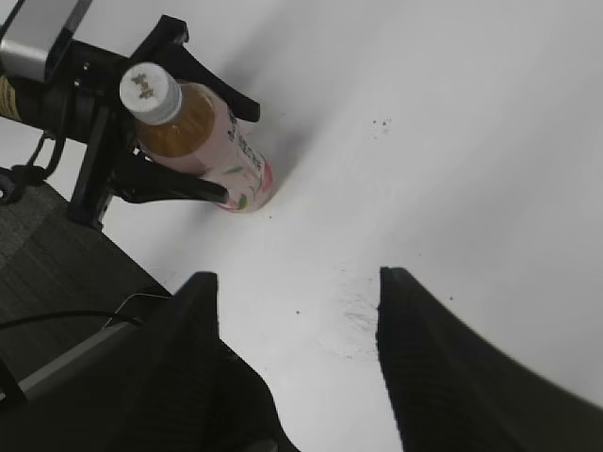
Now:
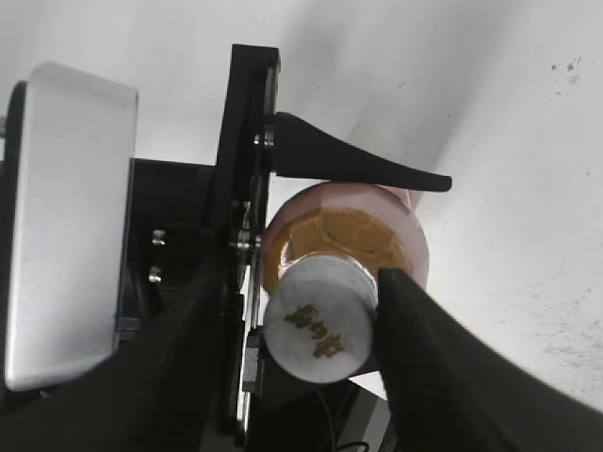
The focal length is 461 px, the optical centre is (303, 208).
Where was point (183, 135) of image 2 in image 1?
hidden
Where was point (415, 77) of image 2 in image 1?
[292, 112]
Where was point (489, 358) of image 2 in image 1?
on the gripper
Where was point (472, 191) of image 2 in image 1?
[315, 191]
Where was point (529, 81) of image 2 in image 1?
[359, 127]
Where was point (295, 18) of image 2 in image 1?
[227, 63]
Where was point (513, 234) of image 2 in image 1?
[336, 225]
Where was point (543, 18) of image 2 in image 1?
[371, 93]
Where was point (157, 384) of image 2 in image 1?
on the gripper
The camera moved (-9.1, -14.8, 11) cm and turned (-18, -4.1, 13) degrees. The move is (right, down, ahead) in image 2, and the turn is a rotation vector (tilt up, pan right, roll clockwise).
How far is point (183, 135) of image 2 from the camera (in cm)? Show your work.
In image 1: hidden, so can't triangulate
Estimated depth ~ 35.0 cm
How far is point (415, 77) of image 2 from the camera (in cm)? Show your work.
In image 1: (292, 112)
Lens distortion: small
With the camera's turn undone = (292, 112) rotated by (18, 4.1, -13) degrees = (284, -52)
Disparity in x = 284 - 415 = -131 px
Pixels from centre = 284 - 303 = -19 px
Depth = (focal length * move right - pixels from centre * move ahead) / disparity = (461 * (-9.1) - (-19) * 11) / (-131) = (-4195.1 - (-209)) / (-131) = -3986.1 / (-131) = 30.4 cm
